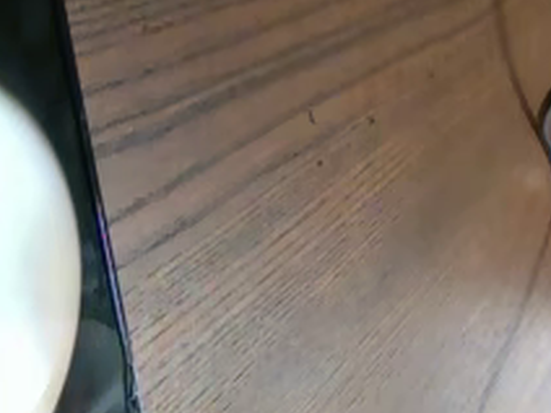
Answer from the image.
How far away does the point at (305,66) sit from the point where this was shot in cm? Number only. 19.2
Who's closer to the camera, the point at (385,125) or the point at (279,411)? point at (279,411)
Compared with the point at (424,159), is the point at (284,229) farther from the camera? no
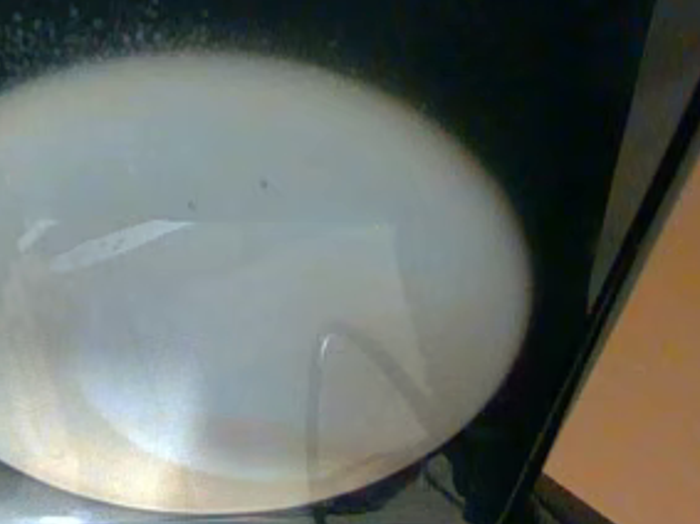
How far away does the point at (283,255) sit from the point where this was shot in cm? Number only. 6.6
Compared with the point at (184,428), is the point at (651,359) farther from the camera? yes
